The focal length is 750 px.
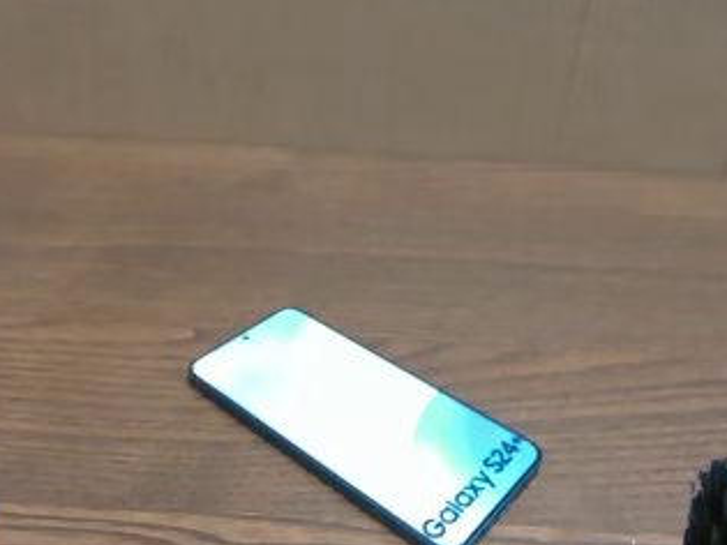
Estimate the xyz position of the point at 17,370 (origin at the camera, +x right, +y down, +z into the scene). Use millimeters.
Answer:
(-173, 49, 372)

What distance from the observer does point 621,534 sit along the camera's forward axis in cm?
30.9

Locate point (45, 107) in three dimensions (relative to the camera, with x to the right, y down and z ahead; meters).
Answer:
(-0.262, -0.136, 0.604)

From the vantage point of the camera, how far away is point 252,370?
37.0cm

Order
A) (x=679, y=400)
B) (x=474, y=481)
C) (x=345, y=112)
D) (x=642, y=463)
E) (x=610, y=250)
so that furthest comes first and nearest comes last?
(x=345, y=112) > (x=610, y=250) > (x=679, y=400) > (x=642, y=463) > (x=474, y=481)

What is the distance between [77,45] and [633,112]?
450 mm

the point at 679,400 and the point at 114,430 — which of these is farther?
the point at 679,400

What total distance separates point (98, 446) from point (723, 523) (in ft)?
0.96

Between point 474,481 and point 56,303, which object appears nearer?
point 474,481

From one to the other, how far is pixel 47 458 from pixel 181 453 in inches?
2.27

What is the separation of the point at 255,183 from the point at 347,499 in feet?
0.98

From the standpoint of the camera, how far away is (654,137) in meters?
0.62

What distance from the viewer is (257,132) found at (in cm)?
61.8

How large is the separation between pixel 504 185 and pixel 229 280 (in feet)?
0.78

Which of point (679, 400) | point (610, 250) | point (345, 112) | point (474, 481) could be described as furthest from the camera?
point (345, 112)

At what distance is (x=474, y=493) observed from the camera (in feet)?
1.03

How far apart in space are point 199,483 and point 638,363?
0.23 meters

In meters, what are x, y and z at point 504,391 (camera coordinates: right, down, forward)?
(0.070, 0.059, 0.377)

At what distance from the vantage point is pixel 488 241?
0.50 metres

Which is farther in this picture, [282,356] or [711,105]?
[711,105]

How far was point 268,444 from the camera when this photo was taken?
34.1 cm

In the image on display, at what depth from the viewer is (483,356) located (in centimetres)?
39.9

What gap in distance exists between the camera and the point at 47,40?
0.57m
